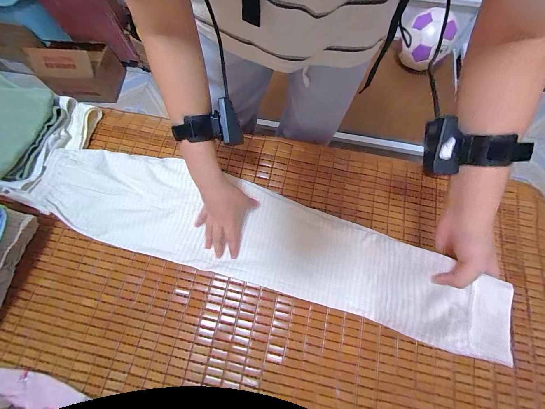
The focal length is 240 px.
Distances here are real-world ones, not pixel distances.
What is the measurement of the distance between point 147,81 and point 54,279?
3.937ft

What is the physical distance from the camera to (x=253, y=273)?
0.449 meters

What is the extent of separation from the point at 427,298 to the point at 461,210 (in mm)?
125

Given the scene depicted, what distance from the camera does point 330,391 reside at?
40.6 centimetres

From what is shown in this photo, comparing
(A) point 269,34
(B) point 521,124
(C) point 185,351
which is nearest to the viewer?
(B) point 521,124

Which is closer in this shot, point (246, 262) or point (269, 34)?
point (269, 34)

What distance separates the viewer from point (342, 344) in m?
0.426

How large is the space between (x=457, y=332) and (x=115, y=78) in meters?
1.657

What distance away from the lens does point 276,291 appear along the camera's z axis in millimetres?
453

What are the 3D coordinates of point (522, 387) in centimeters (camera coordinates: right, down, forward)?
(42.9, 31.4, 40.9)

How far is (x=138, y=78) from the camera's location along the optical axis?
4.227ft

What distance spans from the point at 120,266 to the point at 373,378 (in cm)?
51.1

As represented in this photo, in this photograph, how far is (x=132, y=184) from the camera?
0.490 metres

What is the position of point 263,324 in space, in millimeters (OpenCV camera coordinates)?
(-17, 221, 439)

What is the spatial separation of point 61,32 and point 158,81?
1.358 meters

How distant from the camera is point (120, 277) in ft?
1.517

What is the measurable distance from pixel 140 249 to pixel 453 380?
61.3 centimetres

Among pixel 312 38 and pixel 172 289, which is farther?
pixel 172 289

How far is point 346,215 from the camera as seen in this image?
1.634 feet

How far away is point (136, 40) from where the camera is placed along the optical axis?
1.057 meters

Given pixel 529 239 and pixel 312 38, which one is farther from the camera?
pixel 529 239

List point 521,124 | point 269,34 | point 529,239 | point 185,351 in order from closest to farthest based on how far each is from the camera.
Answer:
point 521,124, point 269,34, point 185,351, point 529,239

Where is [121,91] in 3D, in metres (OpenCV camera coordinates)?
(-0.788, -0.589, 1.242)
